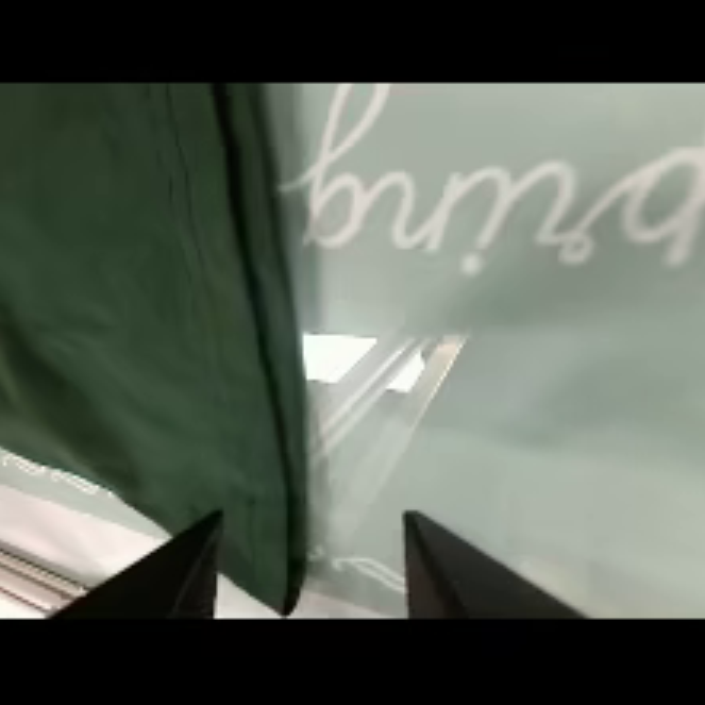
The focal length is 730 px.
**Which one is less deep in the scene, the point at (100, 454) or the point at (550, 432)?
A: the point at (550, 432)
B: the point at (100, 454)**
A: the point at (550, 432)

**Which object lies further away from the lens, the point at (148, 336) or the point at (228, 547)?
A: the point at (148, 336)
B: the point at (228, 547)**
B: the point at (228, 547)

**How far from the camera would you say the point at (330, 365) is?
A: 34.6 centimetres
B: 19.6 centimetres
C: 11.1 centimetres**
B: 19.6 centimetres

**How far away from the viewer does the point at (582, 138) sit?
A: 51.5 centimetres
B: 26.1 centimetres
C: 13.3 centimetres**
C: 13.3 centimetres

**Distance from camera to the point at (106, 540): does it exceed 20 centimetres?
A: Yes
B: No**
A: Yes

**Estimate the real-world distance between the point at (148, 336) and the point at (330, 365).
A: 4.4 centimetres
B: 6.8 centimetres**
B: 6.8 centimetres

